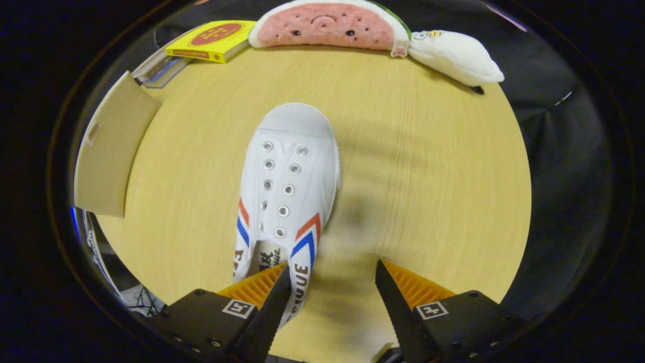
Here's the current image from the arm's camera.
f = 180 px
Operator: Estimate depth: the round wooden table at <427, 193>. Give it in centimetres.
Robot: around 15.8 cm
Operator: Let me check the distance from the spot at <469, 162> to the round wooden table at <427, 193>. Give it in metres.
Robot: around 0.088 m
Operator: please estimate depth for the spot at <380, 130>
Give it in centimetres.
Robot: around 18.4 cm
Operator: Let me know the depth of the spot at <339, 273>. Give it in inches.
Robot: around 5.4 in
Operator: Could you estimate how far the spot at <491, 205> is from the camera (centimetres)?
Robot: around 14.9 cm
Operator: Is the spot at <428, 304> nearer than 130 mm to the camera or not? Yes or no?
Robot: yes
